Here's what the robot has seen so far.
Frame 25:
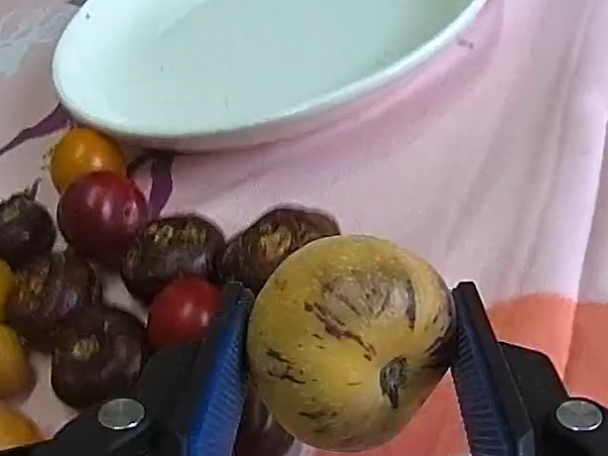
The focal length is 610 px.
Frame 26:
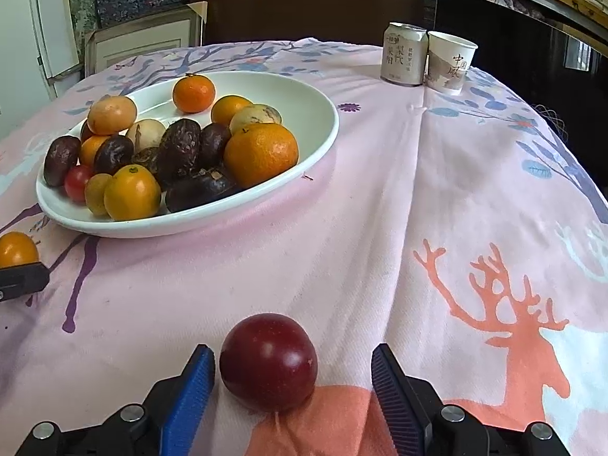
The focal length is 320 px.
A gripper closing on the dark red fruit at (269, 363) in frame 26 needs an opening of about 1.5 inches.
